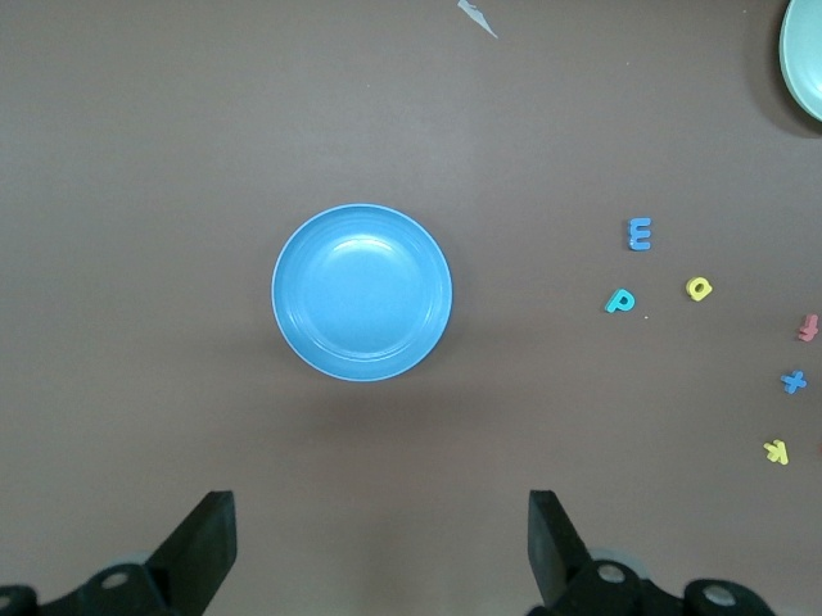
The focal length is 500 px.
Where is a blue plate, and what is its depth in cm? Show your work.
Pixel: (362, 291)
Edges: (271, 293), (452, 293)
Apparent size = 452 − 271 = 181 px
True size ≈ 19.9 cm
Distance from the camera = focal length × true size / apparent size = 500 × 19.9 / 181 = 55.0 cm
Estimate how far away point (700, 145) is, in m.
0.563
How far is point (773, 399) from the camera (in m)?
0.625
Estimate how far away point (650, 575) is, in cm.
66.1
